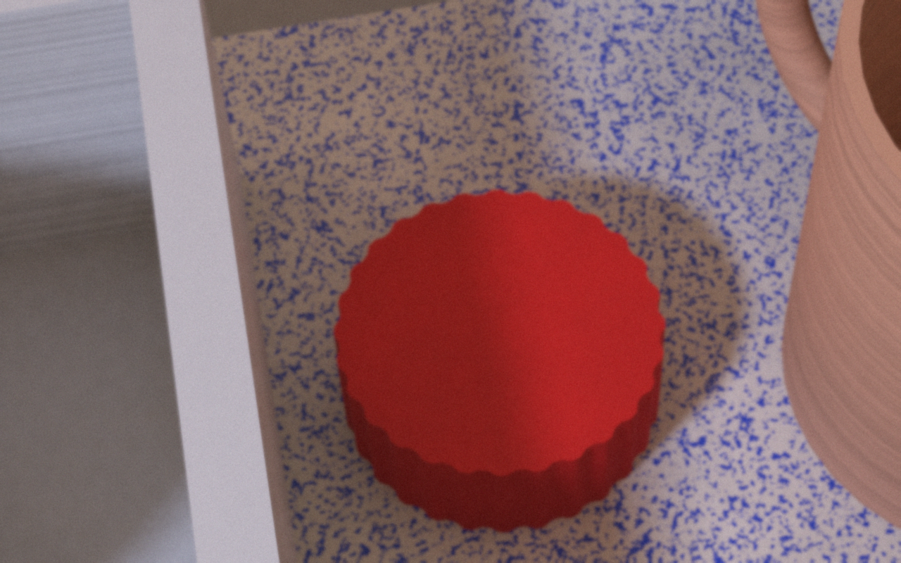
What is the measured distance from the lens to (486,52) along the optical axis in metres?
0.46

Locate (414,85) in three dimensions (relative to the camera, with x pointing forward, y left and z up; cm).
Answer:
(45.1, 0.8, 4.1)

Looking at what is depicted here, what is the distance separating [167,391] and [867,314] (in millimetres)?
136

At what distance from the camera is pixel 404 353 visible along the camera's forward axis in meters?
0.39

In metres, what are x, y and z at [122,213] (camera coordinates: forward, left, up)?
(0.425, 0.064, 0.013)

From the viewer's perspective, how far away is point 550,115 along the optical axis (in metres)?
0.45

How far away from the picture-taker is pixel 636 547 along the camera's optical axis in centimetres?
39.4

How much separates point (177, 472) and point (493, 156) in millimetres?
94

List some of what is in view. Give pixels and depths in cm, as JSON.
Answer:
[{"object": "cap", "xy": [500, 359], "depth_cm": 38.9}]

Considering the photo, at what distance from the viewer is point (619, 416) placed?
15.05 inches

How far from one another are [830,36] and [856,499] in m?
0.11

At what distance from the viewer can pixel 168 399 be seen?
41.1 cm

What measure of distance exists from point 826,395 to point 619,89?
0.307 feet

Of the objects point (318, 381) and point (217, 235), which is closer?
point (217, 235)

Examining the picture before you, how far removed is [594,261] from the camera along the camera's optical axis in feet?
1.31

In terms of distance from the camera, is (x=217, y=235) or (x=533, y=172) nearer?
(x=217, y=235)

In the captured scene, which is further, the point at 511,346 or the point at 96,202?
the point at 96,202

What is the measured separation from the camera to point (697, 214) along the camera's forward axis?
0.43 meters
